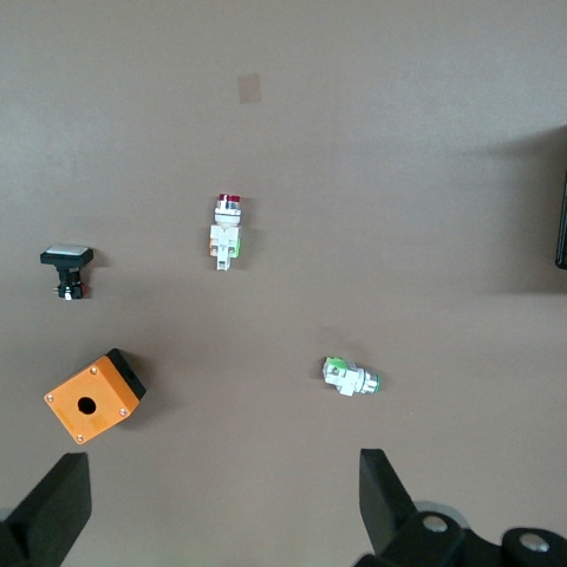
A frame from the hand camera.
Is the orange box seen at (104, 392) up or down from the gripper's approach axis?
Down.
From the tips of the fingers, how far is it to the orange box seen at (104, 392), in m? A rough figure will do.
0.39 m.
